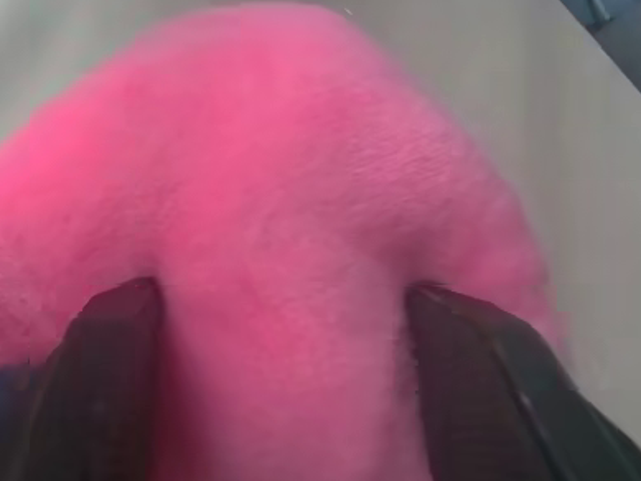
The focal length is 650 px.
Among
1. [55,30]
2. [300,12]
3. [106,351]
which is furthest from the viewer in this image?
[55,30]

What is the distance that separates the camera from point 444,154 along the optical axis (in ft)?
0.310

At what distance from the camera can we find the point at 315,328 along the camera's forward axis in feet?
0.284

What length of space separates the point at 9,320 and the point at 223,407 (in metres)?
0.034

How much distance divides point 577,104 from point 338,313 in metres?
0.106

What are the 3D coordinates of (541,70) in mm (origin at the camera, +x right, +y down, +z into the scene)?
(55, -43, 172)

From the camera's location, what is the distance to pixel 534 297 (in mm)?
109

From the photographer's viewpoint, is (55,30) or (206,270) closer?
(206,270)

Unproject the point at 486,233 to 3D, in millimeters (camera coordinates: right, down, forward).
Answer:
(24, -1, 100)

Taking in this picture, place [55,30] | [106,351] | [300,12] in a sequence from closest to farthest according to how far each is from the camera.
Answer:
[106,351] → [300,12] → [55,30]

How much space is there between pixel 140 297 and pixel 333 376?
28 millimetres

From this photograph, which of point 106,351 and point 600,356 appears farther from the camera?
point 600,356

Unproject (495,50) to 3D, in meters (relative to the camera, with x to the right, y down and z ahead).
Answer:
(0.045, -0.049, 0.177)

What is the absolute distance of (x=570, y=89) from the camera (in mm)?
167

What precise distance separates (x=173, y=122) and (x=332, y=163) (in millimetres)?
24

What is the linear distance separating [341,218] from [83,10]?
0.500ft

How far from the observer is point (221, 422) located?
89 mm

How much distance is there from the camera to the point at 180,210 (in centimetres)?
9.0

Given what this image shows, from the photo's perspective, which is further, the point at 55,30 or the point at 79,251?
the point at 55,30

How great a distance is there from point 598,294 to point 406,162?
63 millimetres

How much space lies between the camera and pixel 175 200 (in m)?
0.090

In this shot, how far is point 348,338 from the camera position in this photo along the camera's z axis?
8.7 centimetres

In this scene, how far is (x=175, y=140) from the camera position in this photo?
3.63 inches
